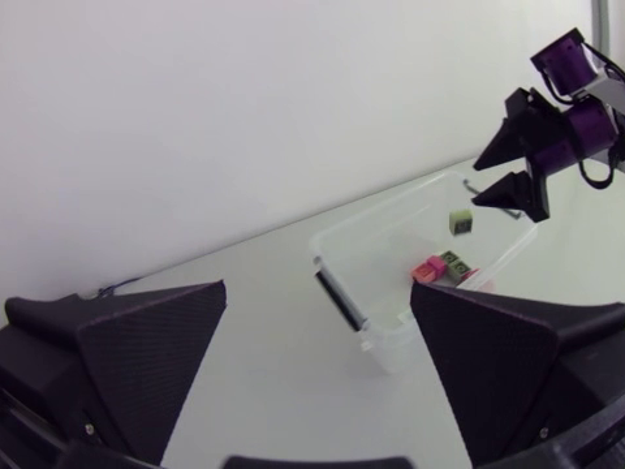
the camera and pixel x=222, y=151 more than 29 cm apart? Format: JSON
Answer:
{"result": true}
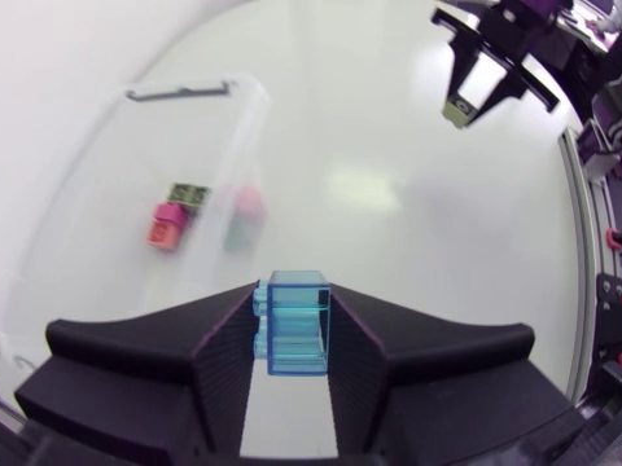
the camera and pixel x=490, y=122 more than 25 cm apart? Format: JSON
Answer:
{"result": true}
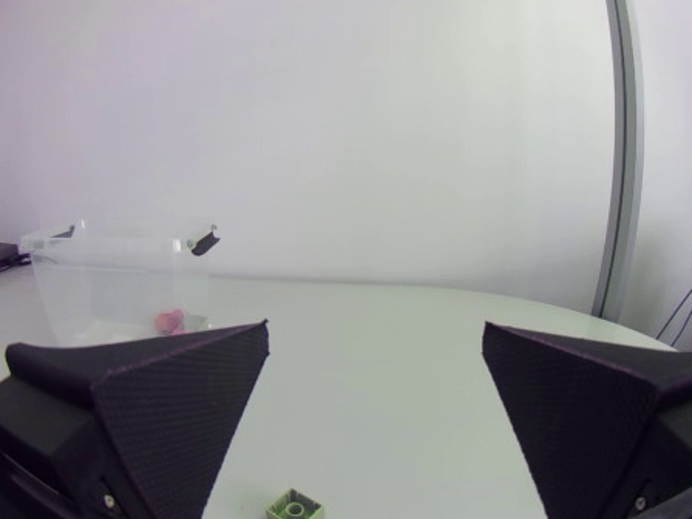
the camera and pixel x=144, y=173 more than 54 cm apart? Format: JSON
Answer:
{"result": true}
